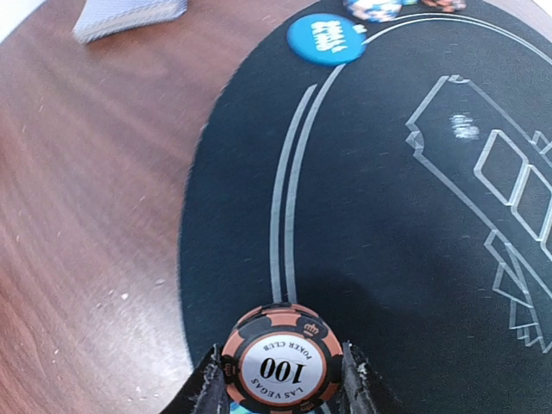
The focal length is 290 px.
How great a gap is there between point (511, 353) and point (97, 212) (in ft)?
0.814

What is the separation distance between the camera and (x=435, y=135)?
0.152m

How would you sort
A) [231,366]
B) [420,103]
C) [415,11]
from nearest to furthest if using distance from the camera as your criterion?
1. [231,366]
2. [420,103]
3. [415,11]

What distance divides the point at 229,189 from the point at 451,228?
0.117 m

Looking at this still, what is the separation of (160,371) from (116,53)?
0.674ft

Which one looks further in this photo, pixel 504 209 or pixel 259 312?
pixel 504 209

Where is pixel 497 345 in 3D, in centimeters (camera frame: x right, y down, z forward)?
(12.2, 7.9, 11.9)

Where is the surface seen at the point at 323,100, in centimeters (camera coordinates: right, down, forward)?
(2.4, -5.8, 15.6)

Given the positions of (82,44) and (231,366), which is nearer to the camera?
(231,366)

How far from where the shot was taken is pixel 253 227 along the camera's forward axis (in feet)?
0.445

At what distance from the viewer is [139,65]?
0.165 meters

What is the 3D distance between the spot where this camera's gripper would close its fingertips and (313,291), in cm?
4.1

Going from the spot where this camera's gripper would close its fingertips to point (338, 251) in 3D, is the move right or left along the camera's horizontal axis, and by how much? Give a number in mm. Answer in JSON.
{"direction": "right", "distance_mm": 25}

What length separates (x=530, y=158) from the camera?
0.152m

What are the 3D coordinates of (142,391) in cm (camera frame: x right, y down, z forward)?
(-6.8, 9.2, 11.4)

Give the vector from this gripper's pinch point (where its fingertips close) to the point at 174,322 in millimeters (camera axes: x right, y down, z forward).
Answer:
(-51, 1, 32)

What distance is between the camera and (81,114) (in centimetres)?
15.5

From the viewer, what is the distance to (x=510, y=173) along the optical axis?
148mm

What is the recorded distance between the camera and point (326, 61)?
161mm

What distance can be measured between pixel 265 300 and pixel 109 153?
11.9 centimetres

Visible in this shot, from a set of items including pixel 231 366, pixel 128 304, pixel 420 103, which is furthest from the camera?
pixel 420 103

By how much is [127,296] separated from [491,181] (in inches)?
8.39

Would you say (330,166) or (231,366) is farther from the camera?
(330,166)

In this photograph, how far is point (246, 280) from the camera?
12.9 cm

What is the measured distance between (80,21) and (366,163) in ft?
0.775

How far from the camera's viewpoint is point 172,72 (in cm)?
16.3

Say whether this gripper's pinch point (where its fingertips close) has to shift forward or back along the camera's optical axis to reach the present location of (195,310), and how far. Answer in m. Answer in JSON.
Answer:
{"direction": "forward", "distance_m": 0.032}
